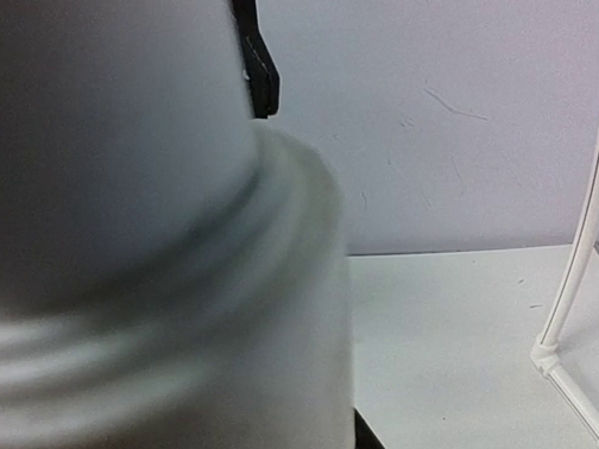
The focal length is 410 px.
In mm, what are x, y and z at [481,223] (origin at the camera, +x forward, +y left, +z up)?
(745, -355, -2)

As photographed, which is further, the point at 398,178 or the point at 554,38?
the point at 398,178

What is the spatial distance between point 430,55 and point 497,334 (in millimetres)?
435

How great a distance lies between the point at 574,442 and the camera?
394 millimetres

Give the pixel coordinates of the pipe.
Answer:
(103, 276)

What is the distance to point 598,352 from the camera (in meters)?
0.495

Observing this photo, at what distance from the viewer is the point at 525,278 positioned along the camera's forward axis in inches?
25.30

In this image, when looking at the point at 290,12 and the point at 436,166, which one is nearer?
the point at 290,12

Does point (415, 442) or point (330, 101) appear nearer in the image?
point (415, 442)

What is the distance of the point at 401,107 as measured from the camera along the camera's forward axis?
2.076ft

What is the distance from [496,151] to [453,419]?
445mm

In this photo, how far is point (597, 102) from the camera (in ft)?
1.891

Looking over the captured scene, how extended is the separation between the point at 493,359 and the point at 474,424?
0.365ft

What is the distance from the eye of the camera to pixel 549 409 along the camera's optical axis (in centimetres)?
44.2

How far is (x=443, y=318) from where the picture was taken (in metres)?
0.602

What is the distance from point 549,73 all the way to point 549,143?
129 millimetres

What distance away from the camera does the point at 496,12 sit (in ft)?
1.712

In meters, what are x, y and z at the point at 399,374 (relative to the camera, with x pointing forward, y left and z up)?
(0.532, -0.141, -0.207)
